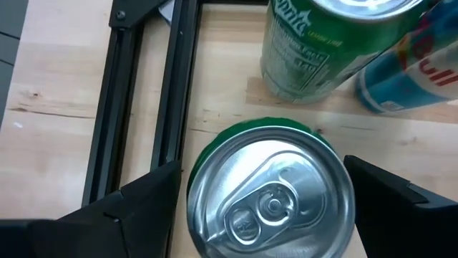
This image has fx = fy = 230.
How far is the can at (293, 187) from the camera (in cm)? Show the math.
Actual size ≈ 5.6 cm
Edge pixels: (187, 188), (352, 187)
Size in the image = √((352 - 187)² + (188 - 187)²) = 165 px
Distance from the camera = focal length · actual size / size in the image = 230 · 5.6 / 165 = 7.8 cm
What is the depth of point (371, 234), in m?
0.083
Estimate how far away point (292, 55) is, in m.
0.117
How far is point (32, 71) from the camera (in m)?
0.222
